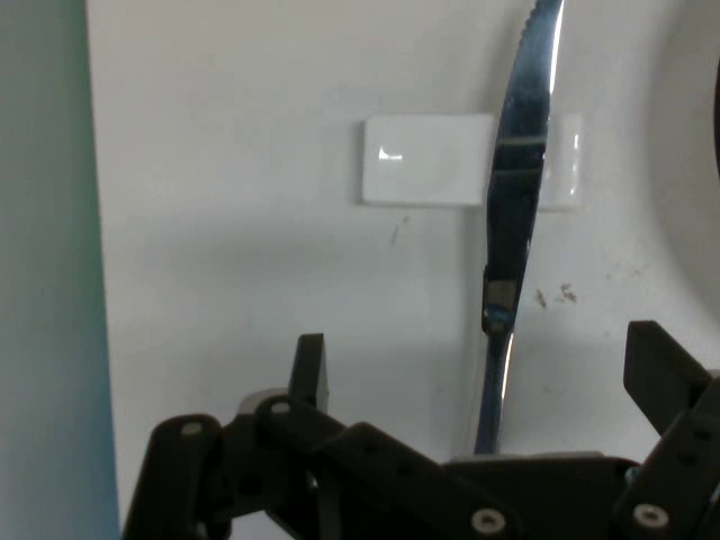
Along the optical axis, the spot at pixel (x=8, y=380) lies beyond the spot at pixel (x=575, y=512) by 22.9 cm.
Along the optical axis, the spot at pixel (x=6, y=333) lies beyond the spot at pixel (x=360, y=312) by 6.8 cm.
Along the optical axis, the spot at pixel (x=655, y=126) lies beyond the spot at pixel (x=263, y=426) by 10.8 cm.
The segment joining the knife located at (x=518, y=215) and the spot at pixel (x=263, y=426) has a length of 14.1 cm.
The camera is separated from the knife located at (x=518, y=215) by 23.9 cm.
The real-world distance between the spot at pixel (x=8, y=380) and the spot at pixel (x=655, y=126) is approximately 30.5 cm.
